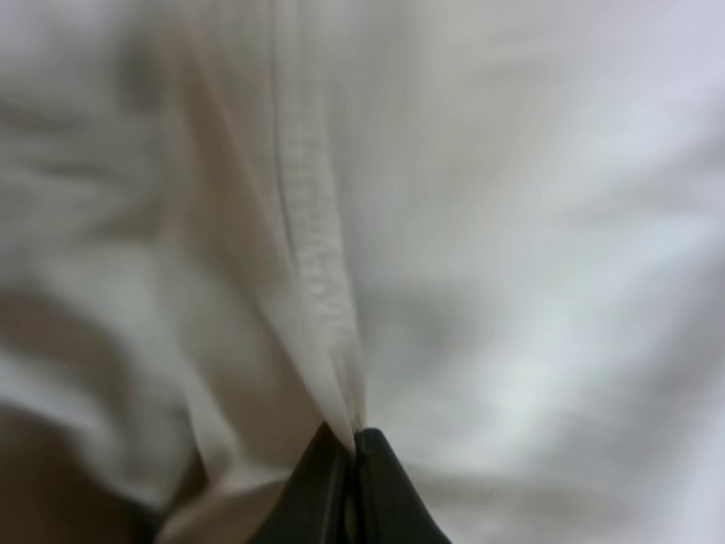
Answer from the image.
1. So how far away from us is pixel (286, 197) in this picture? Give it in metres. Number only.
0.13
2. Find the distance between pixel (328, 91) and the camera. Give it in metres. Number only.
0.13
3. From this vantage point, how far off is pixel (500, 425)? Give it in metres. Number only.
0.14
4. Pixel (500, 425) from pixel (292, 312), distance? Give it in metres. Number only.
0.07
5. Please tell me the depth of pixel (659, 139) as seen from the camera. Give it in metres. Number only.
0.15
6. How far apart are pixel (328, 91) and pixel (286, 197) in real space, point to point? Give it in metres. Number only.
0.03
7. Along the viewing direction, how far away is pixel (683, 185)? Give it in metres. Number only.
0.15
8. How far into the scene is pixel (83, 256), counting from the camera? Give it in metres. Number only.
0.13
